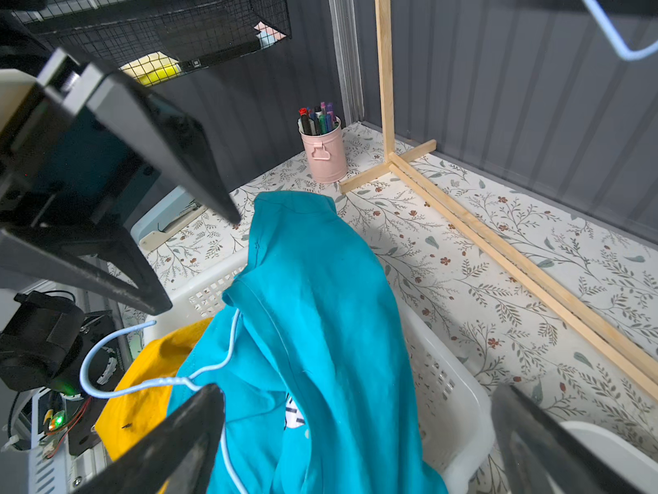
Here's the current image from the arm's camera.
- How do I reposition the tool tip sideways and up or down so it's aimed at the yellow t-shirt at pixel (133, 414)? Answer in a sentence.
- Lining the jaws up with the yellow t-shirt at pixel (133, 414) requires a translation of 21.0 centimeters to the left and 15.7 centimeters down.
- Compute the distance between the fingertips and the teal t-shirt at pixel (320, 348). Answer in a sentence.
- The gap from the gripper tips to the teal t-shirt at pixel (320, 348) is around 13.2 centimeters.
- Aligning with the white laundry basket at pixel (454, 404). Lateral correction? Vertical correction? Answer in a sentence.
- The sideways and vertical offset from the gripper's axis to the white laundry basket is 9.1 centimeters to the right and 16.9 centimeters down.
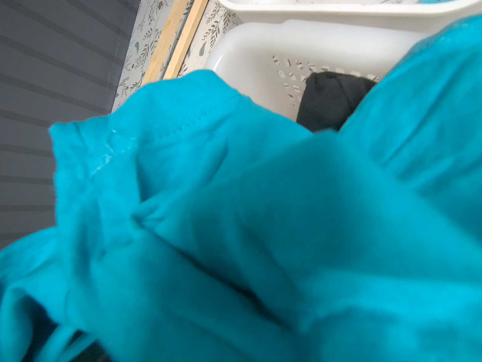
- How do I reposition the tool tip sideways and up or down so it's aimed at the white basket at pixel (263, 58)? Answer in a sentence.
- Lining the jaws up with the white basket at pixel (263, 58) requires a translation of 0.6 centimeters to the left and 9.2 centimeters up.
